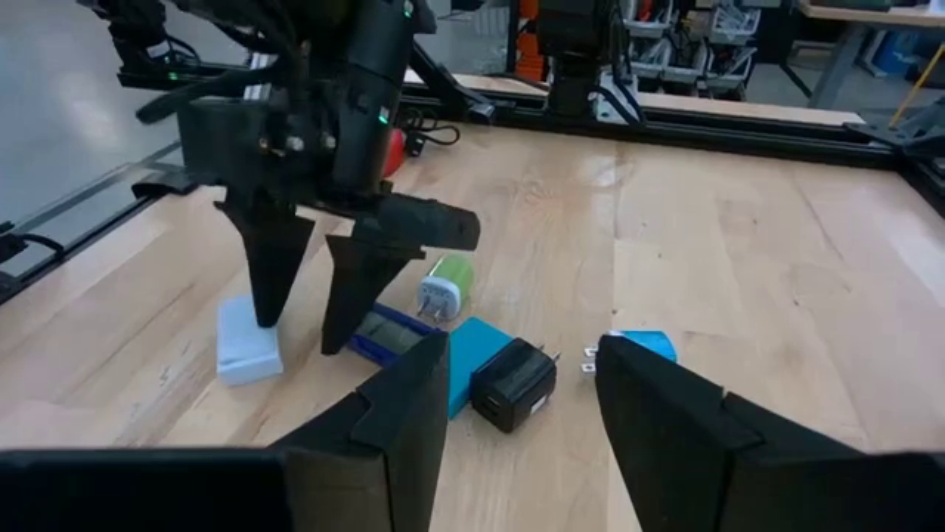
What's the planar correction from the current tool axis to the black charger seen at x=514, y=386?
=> 1.0 centimetres right, 8.8 centimetres down
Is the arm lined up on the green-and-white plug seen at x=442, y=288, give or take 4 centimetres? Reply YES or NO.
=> NO
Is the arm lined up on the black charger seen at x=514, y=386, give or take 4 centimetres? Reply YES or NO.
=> NO
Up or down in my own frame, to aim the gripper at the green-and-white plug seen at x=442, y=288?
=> down
